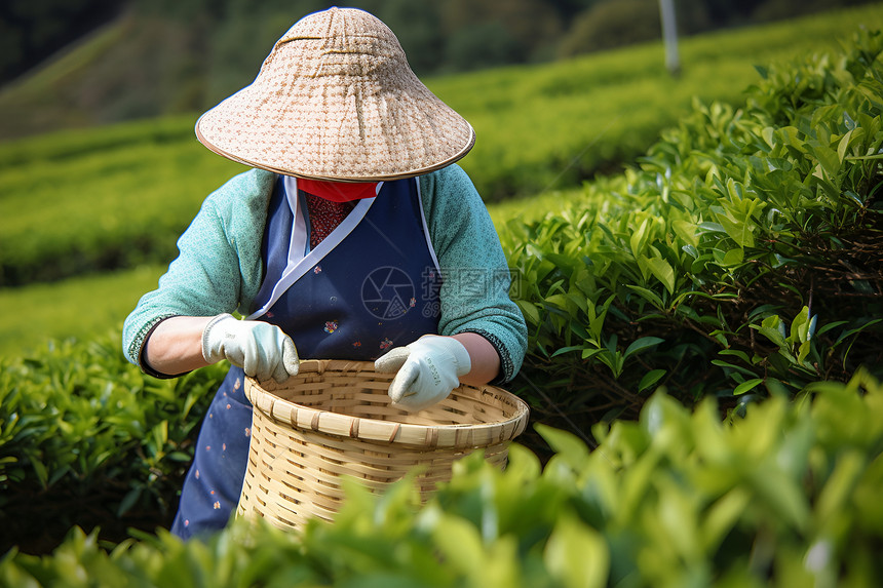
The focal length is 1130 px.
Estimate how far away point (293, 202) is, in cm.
181.3
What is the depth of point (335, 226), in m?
1.830
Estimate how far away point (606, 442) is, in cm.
135.1
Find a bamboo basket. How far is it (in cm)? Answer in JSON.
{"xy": [360, 438], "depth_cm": 151.5}
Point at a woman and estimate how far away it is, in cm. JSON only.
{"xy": [329, 246], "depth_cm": 179.7}
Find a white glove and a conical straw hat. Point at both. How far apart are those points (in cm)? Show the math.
White glove: at (424, 370), depth ~ 164.9 cm
Conical straw hat: at (338, 107), depth ~ 172.0 cm
Offset across the image ~ 41.7 cm
Depth offset = 172.0 - 164.9 = 7.1 cm
Distance = sqrt(offset across the image**2 + depth offset**2) = sqrt(41.7**2 + 7.1**2) = 42.3 cm
